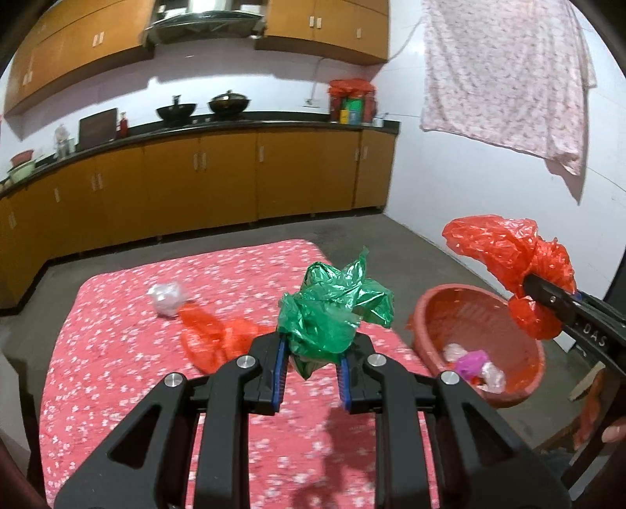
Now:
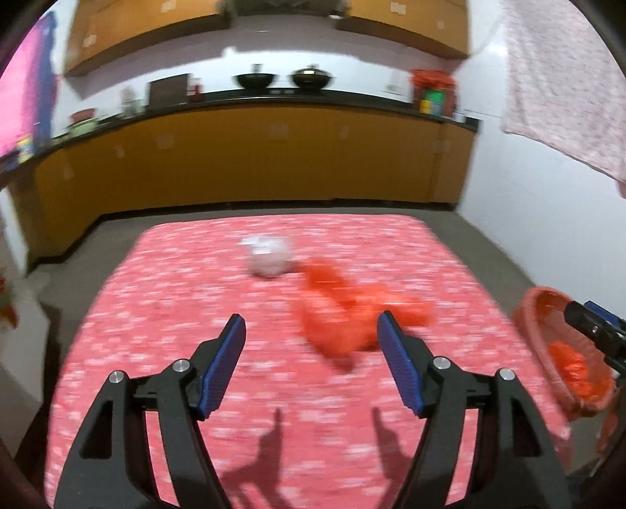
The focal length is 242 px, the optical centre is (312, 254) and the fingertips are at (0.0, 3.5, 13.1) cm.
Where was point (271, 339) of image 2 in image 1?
[173, 367]
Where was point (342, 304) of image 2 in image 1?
[211, 337]
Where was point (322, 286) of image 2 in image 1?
[195, 324]
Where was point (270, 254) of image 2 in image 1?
[168, 299]
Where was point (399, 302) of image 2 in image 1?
[255, 331]
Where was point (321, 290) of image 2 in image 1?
[194, 328]
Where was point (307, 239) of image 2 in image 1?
[206, 278]
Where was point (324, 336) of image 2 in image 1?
[200, 365]
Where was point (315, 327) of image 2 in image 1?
[193, 355]
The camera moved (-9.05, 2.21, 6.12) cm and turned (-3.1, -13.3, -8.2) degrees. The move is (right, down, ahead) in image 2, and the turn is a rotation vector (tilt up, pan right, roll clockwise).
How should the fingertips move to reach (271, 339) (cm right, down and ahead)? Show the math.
Same point in image 1: (173, 367)
Lens distortion: too large to triangulate
Estimated depth ≈ 22.0 cm
Right of the camera ≈ -3.9 cm
Down from the camera ≈ 8.2 cm
From the fingertips = (right, down, depth) - fingertips = (-3.9, 8.2, 22.0) - (0.0, 3.5, 13.1) = (-3.9, 4.7, 8.9) cm
Is that point where the fingertips would close? no
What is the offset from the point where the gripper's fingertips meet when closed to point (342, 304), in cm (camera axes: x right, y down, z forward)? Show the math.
Same point in image 1: (211, 337)
Lens distortion: too large to triangulate
Estimated depth ≈ 19.7 cm
Right of the camera = (x - centre x) * depth / focal length = (342 - 312) * 19.7 / 242 = 2.4 cm
Down from the camera = (y - centre y) * depth / focal length = (304 - 254) * 19.7 / 242 = 4.1 cm
From the fingertips = (right, down, depth) - fingertips = (2.4, 4.1, 19.7) - (0.0, 3.5, 13.1) = (2.4, 0.6, 6.6) cm
Is that point where the fingertips would close? no
